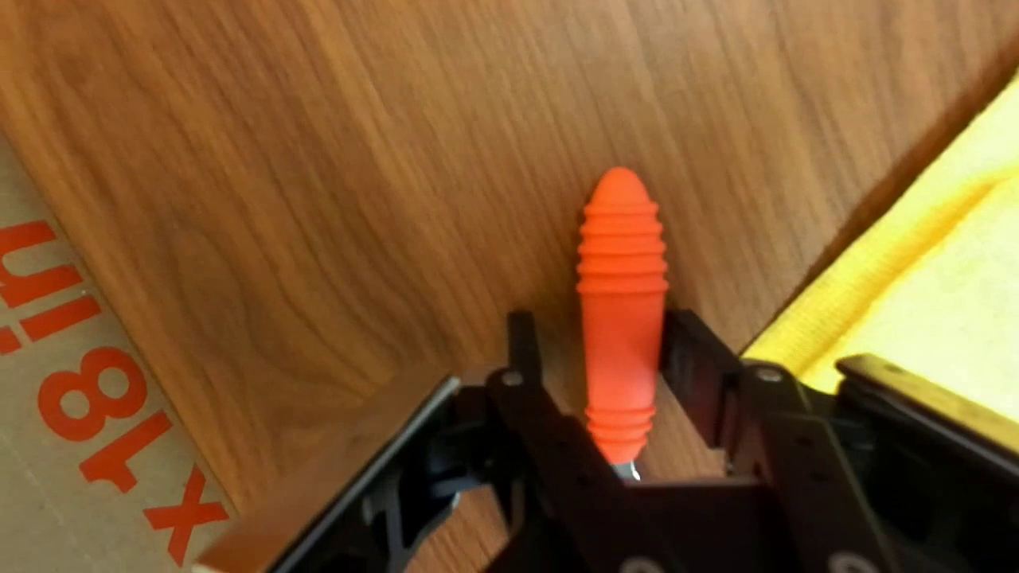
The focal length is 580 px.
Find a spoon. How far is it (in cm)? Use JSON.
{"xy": [622, 315], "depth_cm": 15.8}
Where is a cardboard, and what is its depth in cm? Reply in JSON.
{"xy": [40, 494], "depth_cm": 15.5}
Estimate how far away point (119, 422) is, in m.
0.178
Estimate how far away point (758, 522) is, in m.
0.087
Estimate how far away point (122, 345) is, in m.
0.185
